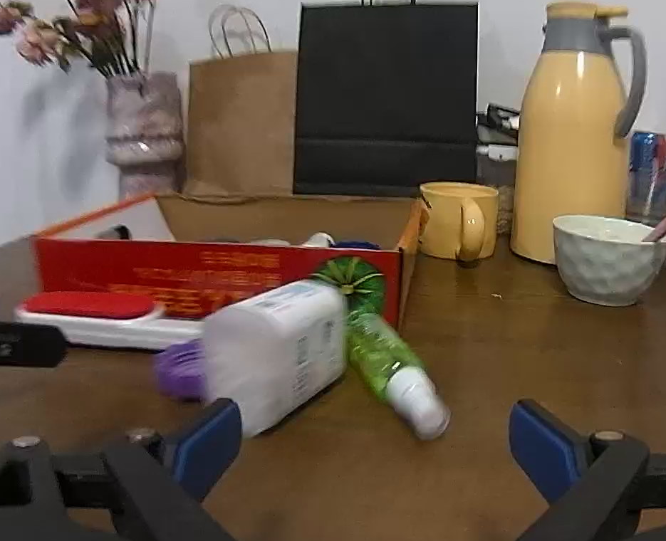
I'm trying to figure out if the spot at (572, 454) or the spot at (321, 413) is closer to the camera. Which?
spot at (572, 454)
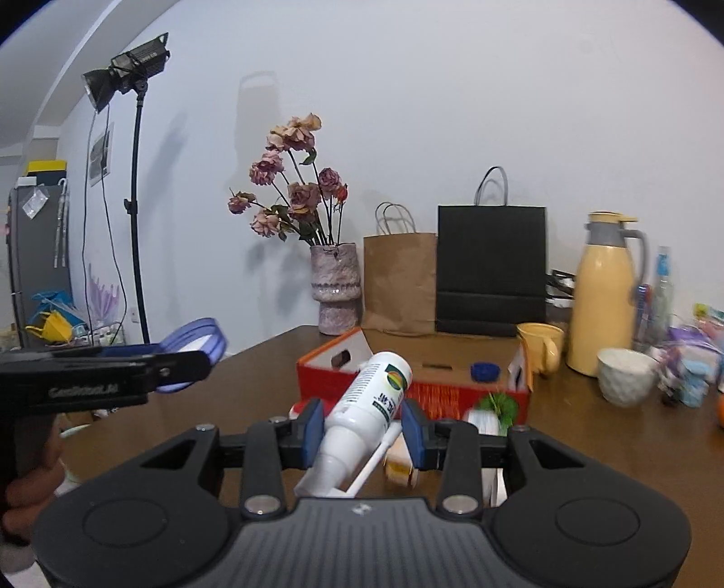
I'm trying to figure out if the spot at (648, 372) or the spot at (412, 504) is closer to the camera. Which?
spot at (412, 504)
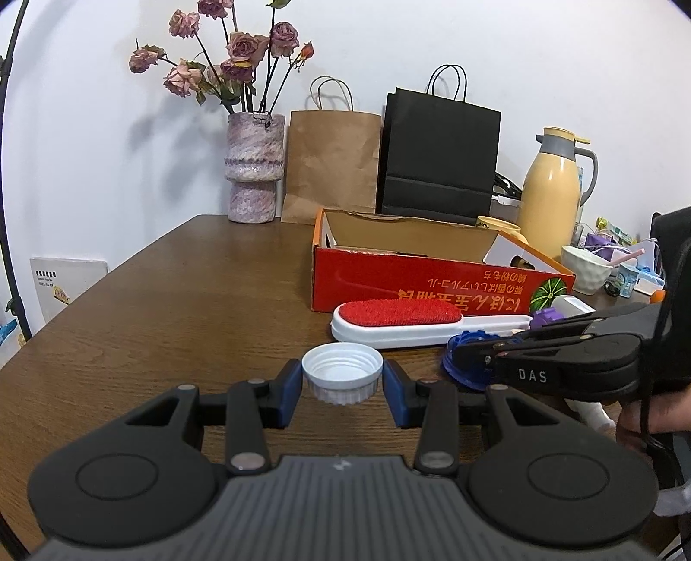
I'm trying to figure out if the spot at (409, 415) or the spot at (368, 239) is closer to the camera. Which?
spot at (409, 415)
